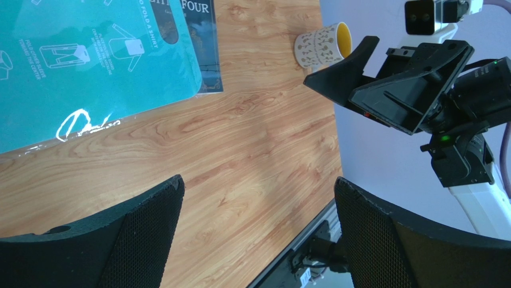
The horizontal offset in the image from the tool tip to the book near (210,56) is 86 mm to the left.
In the gripper's forward direction, the gap from the tips to the book near (210,56) measures 321 mm.
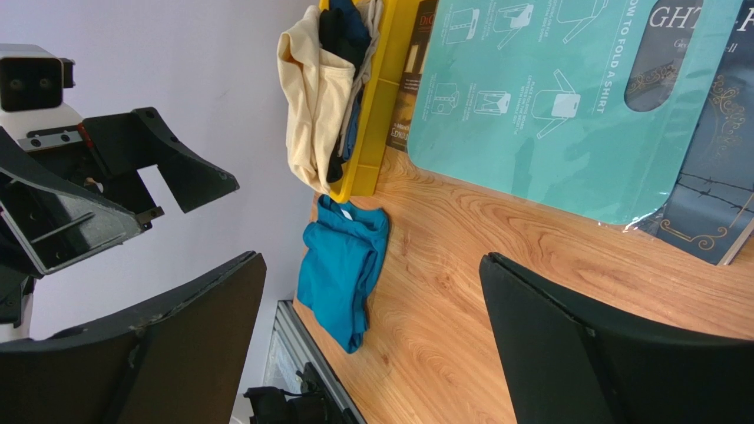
The horizontal offset in the image from the tool tip to the yellow bin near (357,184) is 22 mm to the left.
In the gripper's forward direction, the gap from the tips to the book near (393,134) measures 350 mm.
